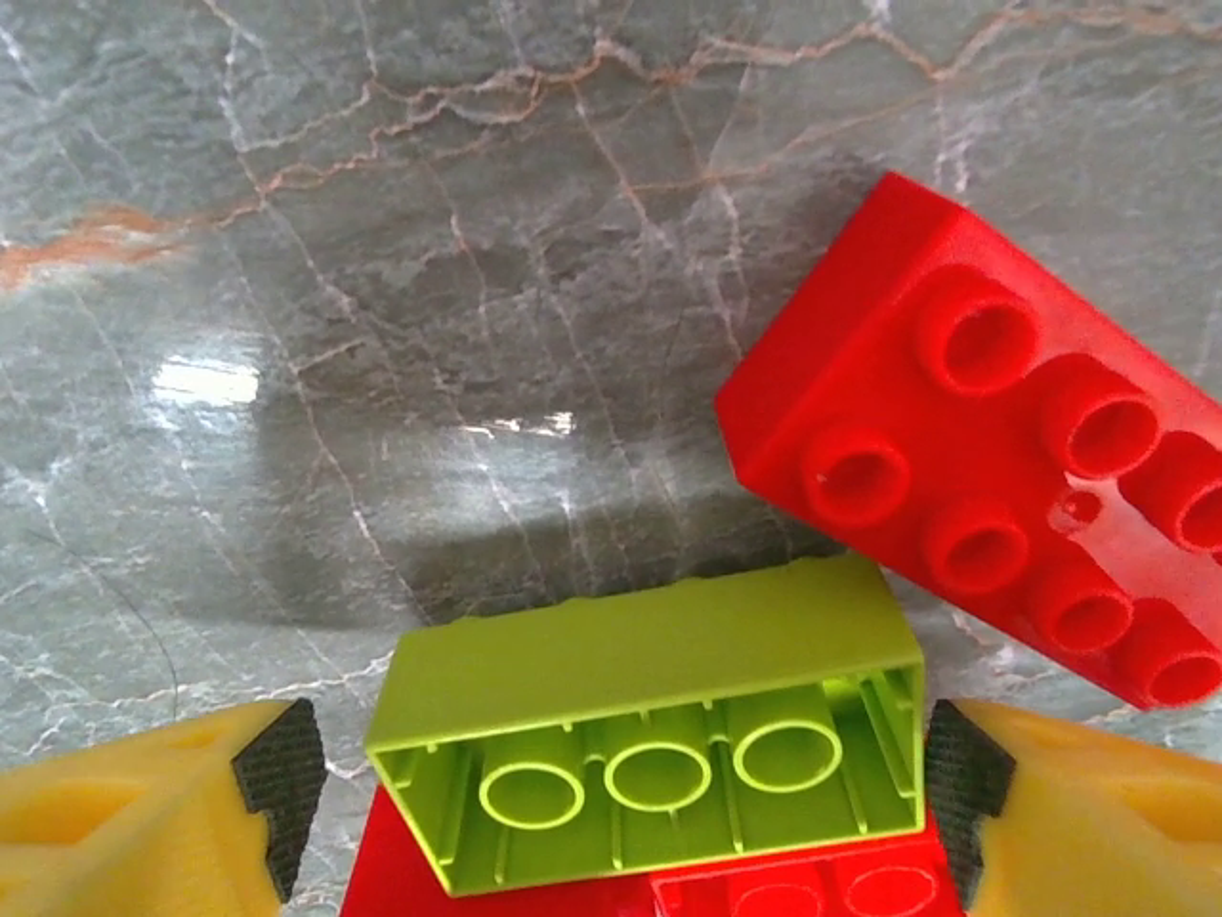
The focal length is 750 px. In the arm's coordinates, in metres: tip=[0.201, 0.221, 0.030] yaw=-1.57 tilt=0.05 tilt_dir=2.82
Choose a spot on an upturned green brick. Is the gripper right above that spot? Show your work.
Upturned green brick: pixel (650, 707)
Spot straight below the gripper: (621, 733)
Gap right in the image ≈ 0.004 m
Gap up in the image ≈ 0.010 m
Image right, in the arm's axes = (cos(yaw), sin(yaw)) = (cos(-1.57), sin(-1.57)) = (0.001, -1.000)
Image up, in the arm's axes = (-sin(yaw), cos(yaw)) = (1.000, 0.001)
Move = gap right × image right + gap up × image up = 0.004 × (0.001, -1.000) + 0.010 × (1.000, 0.001) = (0.010, -0.004) m
Target = tip + move = (0.201, 0.221) + (0.010, -0.004) = (0.211, 0.217) m
Distance to move = √(0.010² + (-0.004)²) = 0.011 m
Lined up (within 0.02 m)? 0.011 < 0.02, so yes
